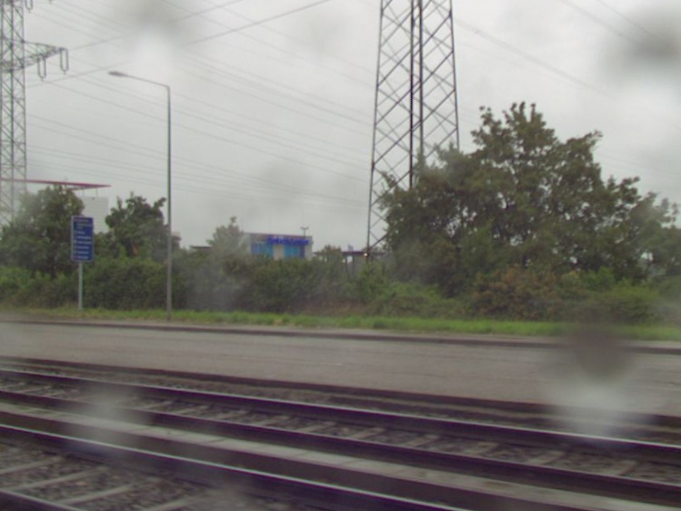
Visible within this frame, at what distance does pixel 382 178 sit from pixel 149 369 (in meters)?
22.5

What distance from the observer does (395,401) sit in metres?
10.6

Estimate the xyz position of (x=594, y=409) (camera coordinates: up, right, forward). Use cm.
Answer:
(-173, 293, 1055)

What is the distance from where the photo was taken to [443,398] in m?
11.5

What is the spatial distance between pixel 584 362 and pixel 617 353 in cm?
177

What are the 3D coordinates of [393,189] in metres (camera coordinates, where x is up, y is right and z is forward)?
(2.61, 2.16, 37.21)

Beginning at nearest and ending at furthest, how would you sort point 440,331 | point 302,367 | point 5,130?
point 302,367, point 440,331, point 5,130

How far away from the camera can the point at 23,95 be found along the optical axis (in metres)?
72.5

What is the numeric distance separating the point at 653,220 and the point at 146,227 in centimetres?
3268

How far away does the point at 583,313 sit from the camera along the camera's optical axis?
30293mm

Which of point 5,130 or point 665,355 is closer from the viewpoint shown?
point 665,355

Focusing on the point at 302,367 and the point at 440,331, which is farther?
the point at 440,331

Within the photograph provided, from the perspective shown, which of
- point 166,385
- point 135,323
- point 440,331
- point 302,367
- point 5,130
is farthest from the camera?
point 5,130

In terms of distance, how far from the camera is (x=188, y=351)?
817 inches

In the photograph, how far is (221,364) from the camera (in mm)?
17117

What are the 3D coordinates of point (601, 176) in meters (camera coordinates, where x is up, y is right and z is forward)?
(3.09, 10.60, 37.11)

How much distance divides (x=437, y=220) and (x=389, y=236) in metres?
2.90

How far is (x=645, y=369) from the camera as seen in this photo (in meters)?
16.1

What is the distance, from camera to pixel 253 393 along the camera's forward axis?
12.0 metres

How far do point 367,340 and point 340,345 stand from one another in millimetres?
733

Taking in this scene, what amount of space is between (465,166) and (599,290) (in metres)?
7.53

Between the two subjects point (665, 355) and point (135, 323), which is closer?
point (665, 355)

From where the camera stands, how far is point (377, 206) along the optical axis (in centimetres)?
3720
